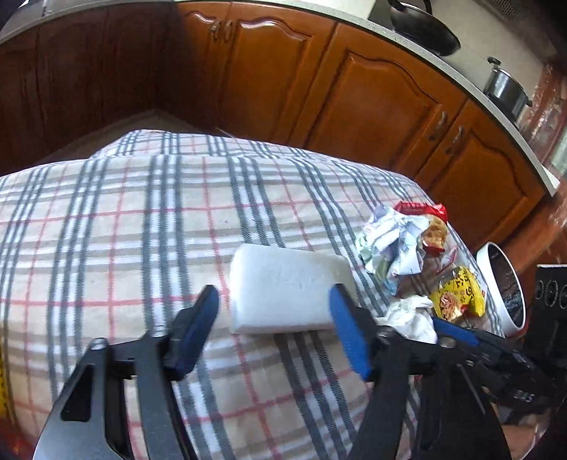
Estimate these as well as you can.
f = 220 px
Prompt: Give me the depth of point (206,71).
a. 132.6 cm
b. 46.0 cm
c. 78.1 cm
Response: c

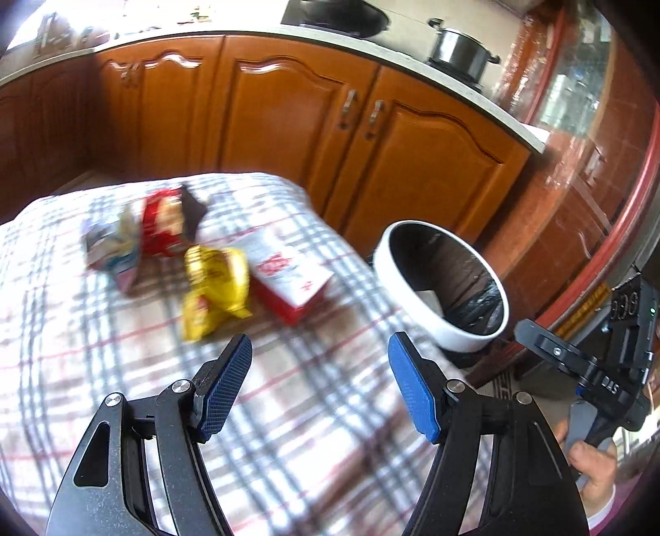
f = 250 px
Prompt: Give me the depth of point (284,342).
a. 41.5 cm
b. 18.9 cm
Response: b

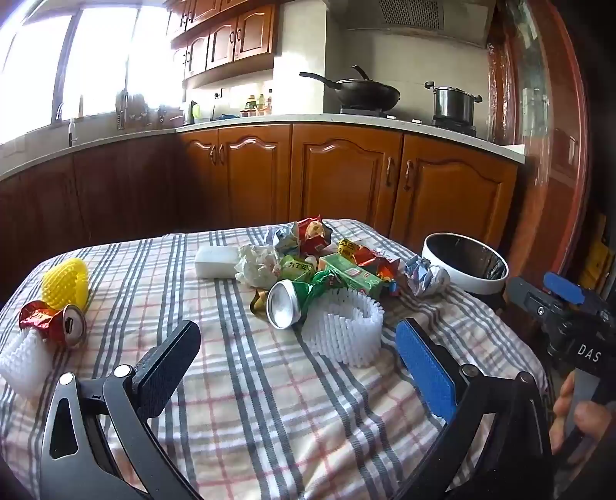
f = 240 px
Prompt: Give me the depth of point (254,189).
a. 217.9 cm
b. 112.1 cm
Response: b

